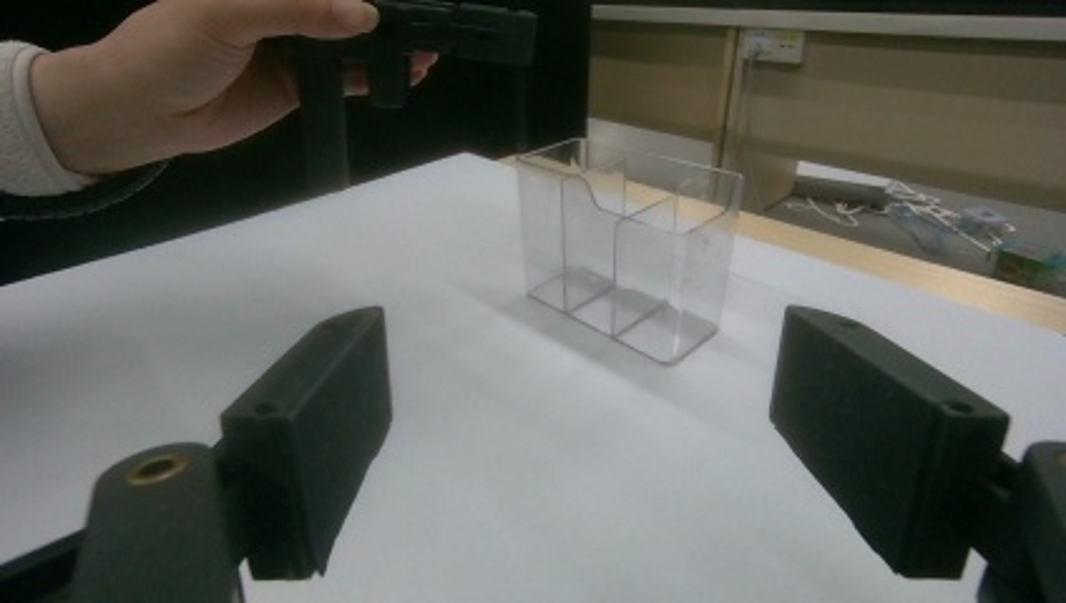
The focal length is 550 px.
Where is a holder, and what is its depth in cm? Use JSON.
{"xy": [629, 252], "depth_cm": 30.2}
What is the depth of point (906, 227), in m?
1.923
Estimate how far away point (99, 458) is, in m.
0.277
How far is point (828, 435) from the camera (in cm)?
9.0
